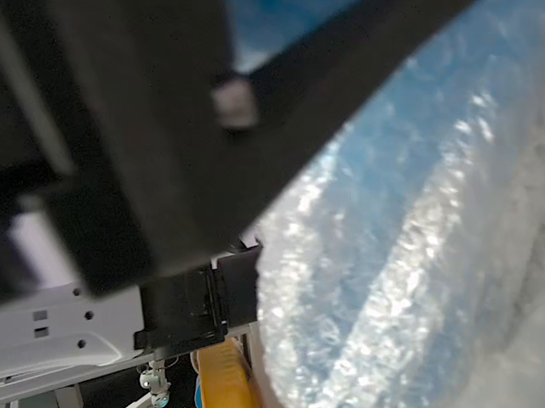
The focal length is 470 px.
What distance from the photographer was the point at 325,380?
149 millimetres

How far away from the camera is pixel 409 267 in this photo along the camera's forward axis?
0.124 meters

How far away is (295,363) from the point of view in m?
0.152

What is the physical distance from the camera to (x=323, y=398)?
0.496 feet

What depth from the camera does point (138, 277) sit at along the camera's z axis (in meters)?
0.063

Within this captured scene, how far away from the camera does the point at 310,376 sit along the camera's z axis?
15.1 centimetres

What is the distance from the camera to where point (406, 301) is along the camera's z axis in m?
0.127

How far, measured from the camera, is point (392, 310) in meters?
0.130

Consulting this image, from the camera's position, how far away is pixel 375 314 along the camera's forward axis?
0.133 m
